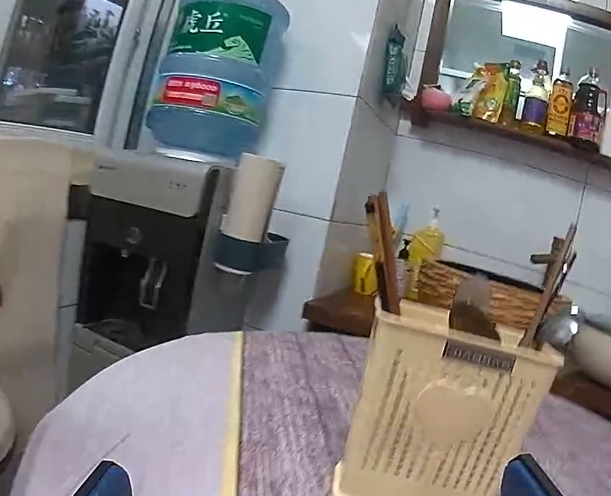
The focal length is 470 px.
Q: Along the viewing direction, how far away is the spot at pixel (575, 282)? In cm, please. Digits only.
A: 117.9
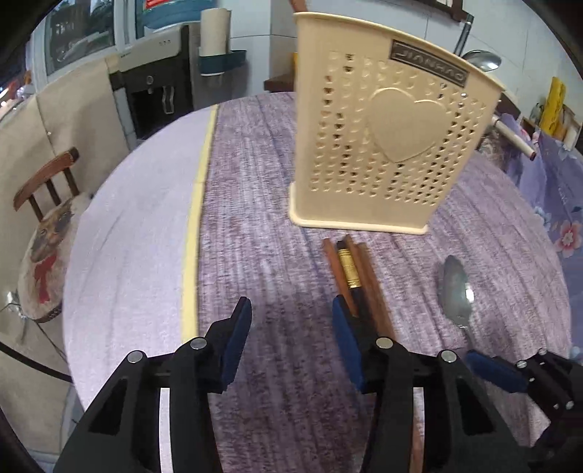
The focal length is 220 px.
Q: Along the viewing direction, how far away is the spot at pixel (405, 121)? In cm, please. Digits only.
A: 10.3
